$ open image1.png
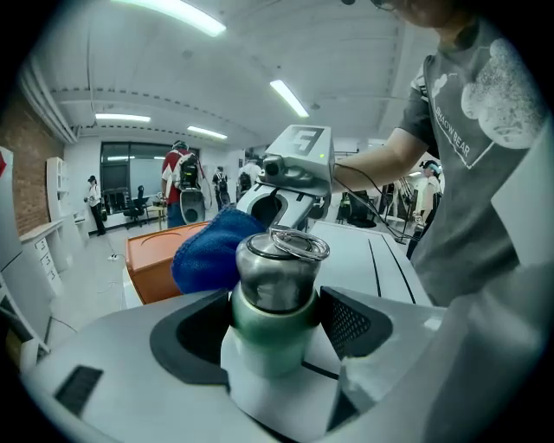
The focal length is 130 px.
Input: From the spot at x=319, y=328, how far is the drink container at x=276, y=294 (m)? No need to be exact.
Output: 0.15m
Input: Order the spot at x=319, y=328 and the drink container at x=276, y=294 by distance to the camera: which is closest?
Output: The drink container at x=276, y=294
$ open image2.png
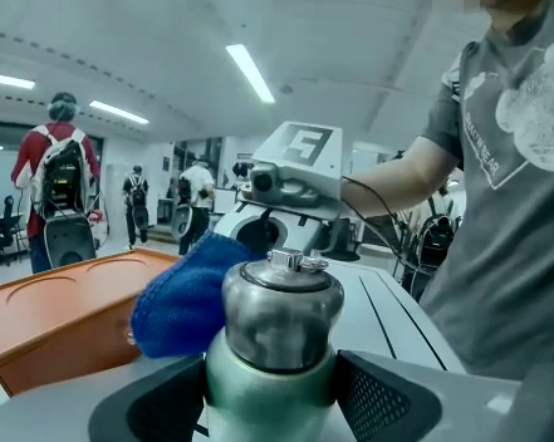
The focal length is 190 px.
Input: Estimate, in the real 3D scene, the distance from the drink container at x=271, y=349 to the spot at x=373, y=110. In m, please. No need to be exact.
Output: 3.90m
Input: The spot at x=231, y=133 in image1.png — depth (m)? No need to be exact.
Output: 3.75m
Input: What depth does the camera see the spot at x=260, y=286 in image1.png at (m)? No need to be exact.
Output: 0.06m
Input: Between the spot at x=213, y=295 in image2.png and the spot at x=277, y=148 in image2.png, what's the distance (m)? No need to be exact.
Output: 0.15m
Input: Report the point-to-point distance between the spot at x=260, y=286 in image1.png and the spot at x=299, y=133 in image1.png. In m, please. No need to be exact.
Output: 0.19m
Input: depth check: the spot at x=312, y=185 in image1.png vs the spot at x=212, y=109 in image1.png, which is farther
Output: The spot at x=212, y=109 in image1.png
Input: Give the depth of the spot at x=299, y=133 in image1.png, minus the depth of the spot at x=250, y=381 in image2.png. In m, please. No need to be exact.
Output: 0.10m
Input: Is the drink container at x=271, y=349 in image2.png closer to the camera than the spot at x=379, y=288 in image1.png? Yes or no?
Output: Yes
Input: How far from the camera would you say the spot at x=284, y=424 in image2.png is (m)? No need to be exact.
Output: 0.05m
